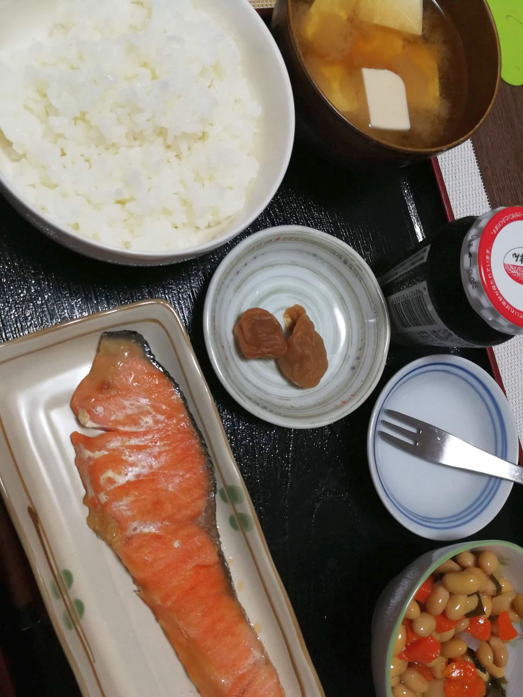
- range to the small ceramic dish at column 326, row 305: 0.350 m.
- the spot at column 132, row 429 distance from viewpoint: 0.310 m.
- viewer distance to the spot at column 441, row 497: 0.345 m.
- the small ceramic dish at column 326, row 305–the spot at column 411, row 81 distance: 0.113 m.
